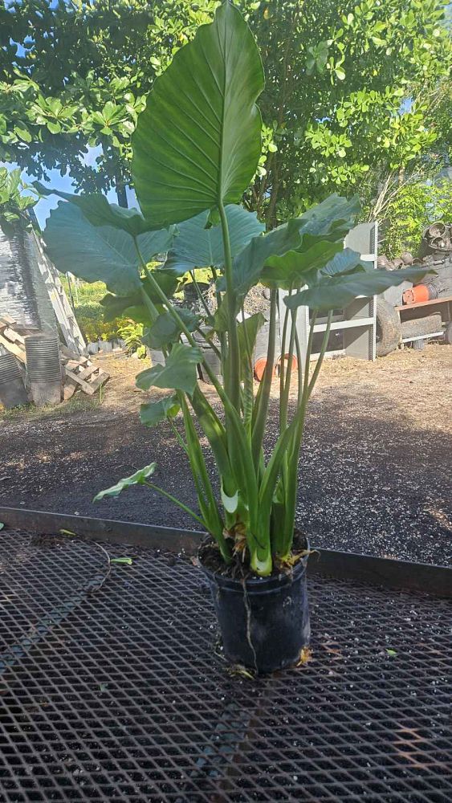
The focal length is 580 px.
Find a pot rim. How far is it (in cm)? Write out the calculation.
Pixel: (256, 580)
Opposite edges: (209, 581), (305, 572)
Apparent size = sqrt((305 - 209)^2 + (581 - 572)^2) = 96 px
Actual size ≈ 26.0 cm
Depth = focal length * actual size / apparent size = 580 * 26.0 / 96 = 157.1 cm
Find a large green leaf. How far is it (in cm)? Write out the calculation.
Pixel: (352, 287)
Opposite edges: (286, 302), (433, 271)
Apparent size = sqrt((433 - 286)^2 + (302 - 271)^2) = 150 px
Actual size ≈ 35.3 cm
Depth = focal length * actual size / apparent size = 580 * 35.3 / 150 = 136.5 cm
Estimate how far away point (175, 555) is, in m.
2.20
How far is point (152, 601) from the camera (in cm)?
193.2
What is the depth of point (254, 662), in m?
1.59
